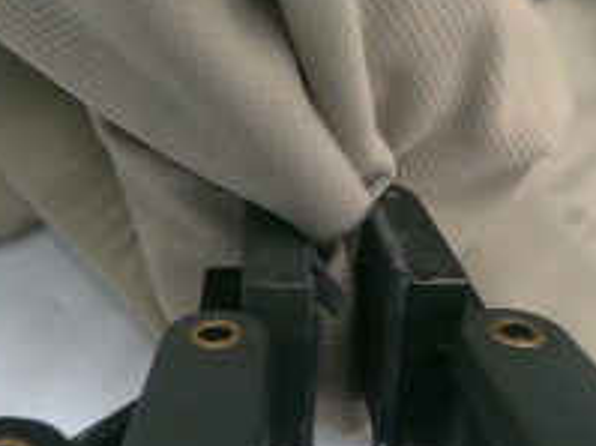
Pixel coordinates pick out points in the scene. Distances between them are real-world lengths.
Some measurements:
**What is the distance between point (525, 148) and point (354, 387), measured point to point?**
Close to 4.7 cm.

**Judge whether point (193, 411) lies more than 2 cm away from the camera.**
yes

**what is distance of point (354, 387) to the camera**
I'd estimate 9.8 cm.

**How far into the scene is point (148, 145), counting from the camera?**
10.1 cm.

